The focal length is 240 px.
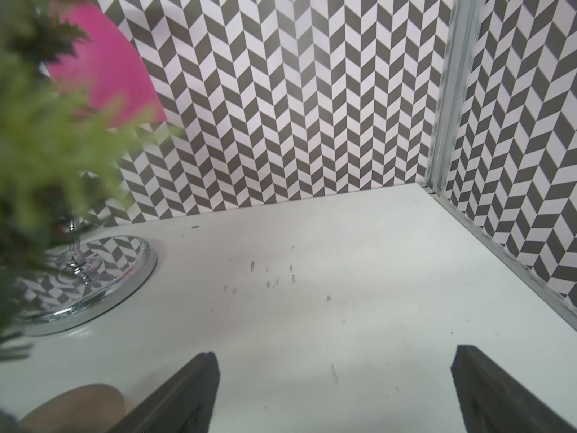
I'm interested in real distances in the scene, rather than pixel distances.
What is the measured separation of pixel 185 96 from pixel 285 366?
391mm

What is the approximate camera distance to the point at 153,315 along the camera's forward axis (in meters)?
0.28

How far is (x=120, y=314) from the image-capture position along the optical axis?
0.29 m

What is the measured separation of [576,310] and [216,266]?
44.6 cm

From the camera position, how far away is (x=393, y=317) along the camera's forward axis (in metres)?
0.25

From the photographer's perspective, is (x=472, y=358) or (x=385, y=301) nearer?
(x=472, y=358)

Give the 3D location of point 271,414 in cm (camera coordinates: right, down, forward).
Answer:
(-1.3, 14.3, 18.7)

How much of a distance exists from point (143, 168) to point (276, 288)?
329 millimetres

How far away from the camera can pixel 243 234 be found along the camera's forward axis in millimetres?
398

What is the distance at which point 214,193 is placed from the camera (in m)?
0.49

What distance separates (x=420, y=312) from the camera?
0.25 metres

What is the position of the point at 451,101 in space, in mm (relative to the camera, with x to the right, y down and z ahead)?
(287, -188, 410)

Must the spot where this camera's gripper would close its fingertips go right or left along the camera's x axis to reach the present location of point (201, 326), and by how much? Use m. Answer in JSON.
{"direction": "left", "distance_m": 0.099}

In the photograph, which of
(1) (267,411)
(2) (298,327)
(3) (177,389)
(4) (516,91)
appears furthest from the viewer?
(4) (516,91)

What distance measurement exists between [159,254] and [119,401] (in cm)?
34.9

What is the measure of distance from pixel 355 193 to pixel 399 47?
0.791ft

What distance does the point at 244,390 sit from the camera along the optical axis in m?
0.20

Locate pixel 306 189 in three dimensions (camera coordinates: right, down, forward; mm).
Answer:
(39, -50, 497)

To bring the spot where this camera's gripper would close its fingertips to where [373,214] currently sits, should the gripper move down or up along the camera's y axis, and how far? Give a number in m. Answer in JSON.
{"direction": "up", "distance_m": 0.054}

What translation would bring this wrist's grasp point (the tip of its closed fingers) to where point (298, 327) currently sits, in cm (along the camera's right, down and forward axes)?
(0.3, 5.4, 15.3)

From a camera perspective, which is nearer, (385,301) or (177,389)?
(177,389)

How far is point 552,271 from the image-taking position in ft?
0.94

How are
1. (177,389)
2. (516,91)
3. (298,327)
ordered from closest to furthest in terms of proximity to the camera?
(177,389) → (298,327) → (516,91)

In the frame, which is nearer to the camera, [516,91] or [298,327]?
[298,327]

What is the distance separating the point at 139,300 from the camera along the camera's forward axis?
0.30 m

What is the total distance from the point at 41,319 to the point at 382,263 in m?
0.39

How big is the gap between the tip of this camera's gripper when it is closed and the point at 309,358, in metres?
0.14
